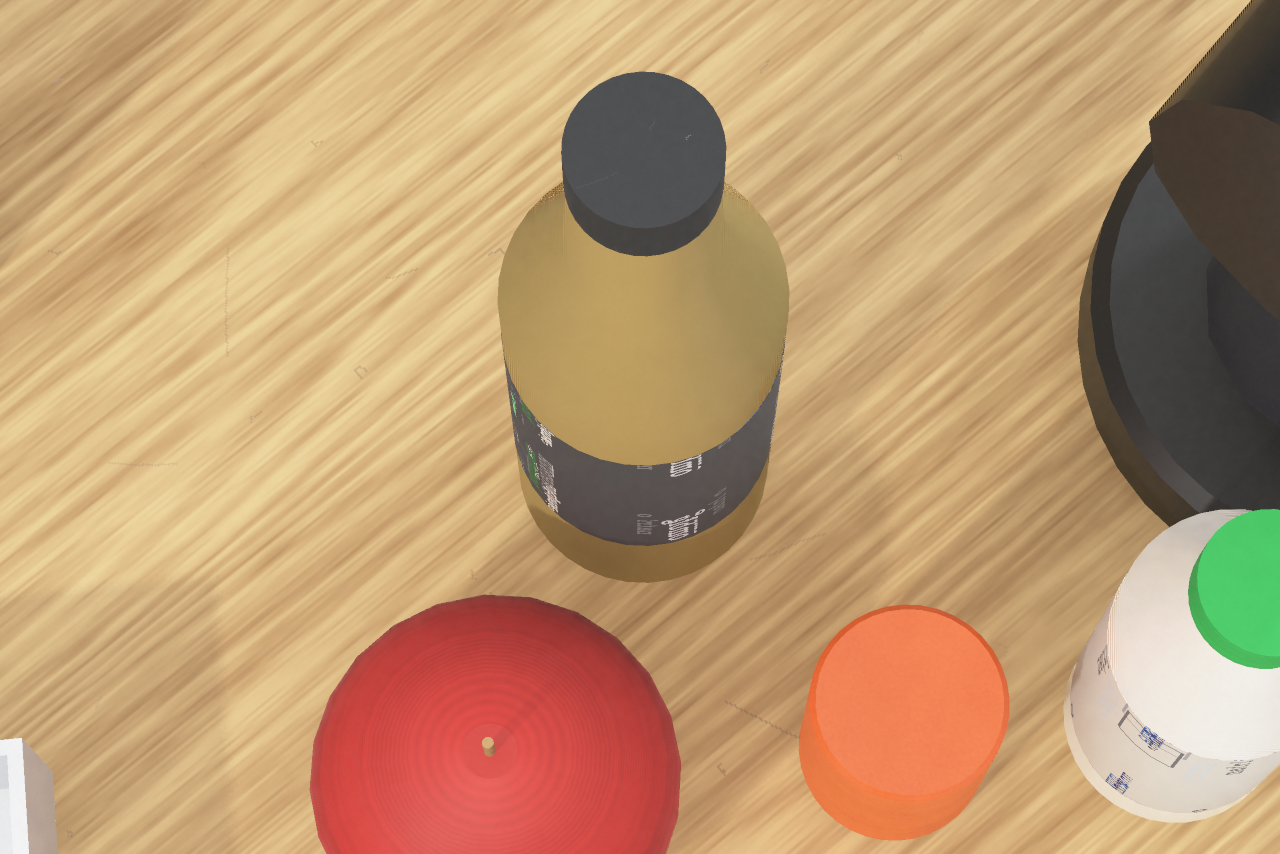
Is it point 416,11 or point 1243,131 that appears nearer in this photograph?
point 1243,131

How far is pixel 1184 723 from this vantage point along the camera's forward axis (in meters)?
0.785

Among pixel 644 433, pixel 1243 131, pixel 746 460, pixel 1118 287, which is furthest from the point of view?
pixel 1118 287

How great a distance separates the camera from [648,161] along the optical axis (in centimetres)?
68.3

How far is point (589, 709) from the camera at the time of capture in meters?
0.820

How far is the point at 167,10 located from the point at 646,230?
0.290 meters

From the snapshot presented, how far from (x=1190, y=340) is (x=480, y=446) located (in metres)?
0.171

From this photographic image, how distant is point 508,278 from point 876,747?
14.2 centimetres

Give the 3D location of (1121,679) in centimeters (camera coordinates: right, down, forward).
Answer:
(10.2, 5.3, 79.8)

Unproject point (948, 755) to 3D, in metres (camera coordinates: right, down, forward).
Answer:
(0.068, 0.072, 0.828)

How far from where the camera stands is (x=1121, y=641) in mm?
791

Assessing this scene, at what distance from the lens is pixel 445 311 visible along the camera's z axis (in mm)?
917

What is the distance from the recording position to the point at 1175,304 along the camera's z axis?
881 millimetres

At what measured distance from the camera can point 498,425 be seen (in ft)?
2.984

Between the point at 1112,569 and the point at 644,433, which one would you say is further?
the point at 1112,569

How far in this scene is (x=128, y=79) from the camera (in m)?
0.932

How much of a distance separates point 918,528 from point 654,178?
24.0 centimetres
